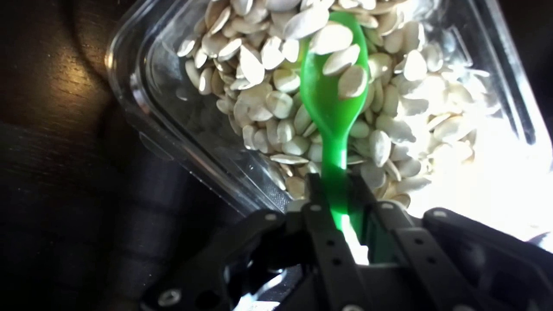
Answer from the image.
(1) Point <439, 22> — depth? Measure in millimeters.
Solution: approx. 139mm
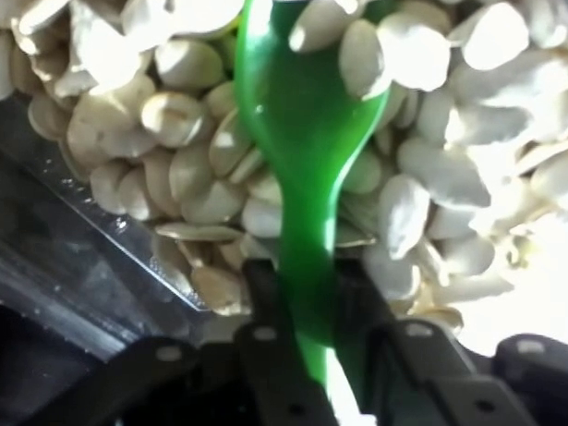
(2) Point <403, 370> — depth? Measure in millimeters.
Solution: approx. 120mm
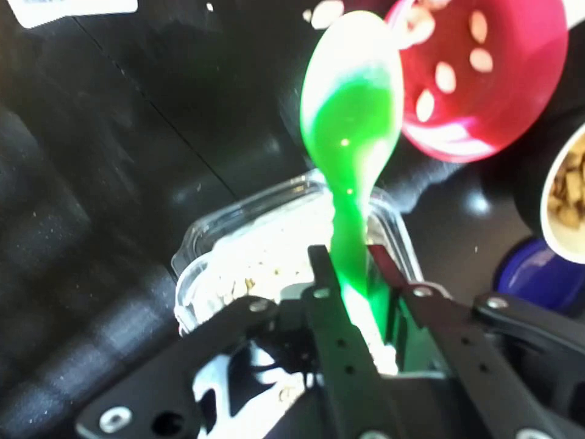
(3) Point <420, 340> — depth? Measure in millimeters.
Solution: approx. 116mm
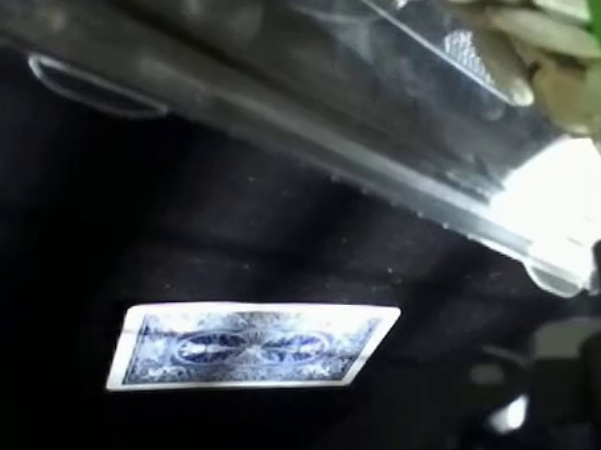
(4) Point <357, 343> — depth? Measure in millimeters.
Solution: approx. 361mm
